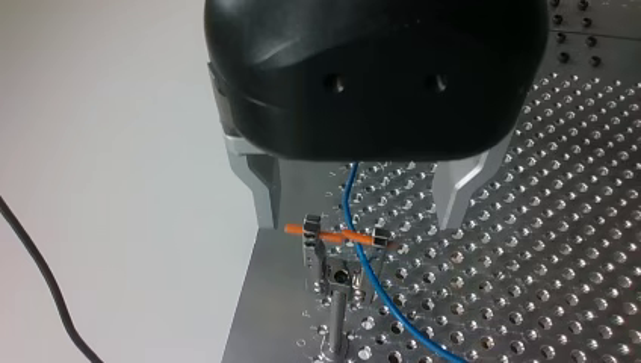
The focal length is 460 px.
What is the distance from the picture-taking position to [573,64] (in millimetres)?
456

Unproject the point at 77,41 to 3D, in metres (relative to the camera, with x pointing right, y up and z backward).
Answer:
(-0.261, 0.163, -0.486)

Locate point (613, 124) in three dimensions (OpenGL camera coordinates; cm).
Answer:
(25.8, 6.4, -41.4)

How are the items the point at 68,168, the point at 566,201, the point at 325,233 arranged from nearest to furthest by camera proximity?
the point at 325,233
the point at 566,201
the point at 68,168

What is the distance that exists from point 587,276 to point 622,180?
100mm

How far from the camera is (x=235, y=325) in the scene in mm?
315

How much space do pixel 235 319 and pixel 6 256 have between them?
192mm

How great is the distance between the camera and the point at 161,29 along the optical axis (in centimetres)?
49.8

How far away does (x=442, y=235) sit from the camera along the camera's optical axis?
0.353m

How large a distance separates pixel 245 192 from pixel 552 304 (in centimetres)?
24.5

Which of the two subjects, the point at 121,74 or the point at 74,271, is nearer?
the point at 74,271

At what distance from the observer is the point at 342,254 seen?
1.128ft

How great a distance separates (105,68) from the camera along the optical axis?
46.3cm

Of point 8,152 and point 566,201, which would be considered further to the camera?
point 8,152

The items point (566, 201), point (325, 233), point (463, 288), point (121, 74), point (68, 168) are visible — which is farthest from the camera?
point (121, 74)

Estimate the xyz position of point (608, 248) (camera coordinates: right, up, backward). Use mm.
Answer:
(213, -40, -347)

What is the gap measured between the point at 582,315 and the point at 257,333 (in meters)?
0.225

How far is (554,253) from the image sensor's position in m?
0.345

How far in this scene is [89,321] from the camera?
1.062ft

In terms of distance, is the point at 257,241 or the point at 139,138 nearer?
the point at 257,241

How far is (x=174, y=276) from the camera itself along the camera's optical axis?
1.115 ft

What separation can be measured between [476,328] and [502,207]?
0.103 metres

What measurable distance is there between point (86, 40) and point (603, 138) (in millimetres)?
517
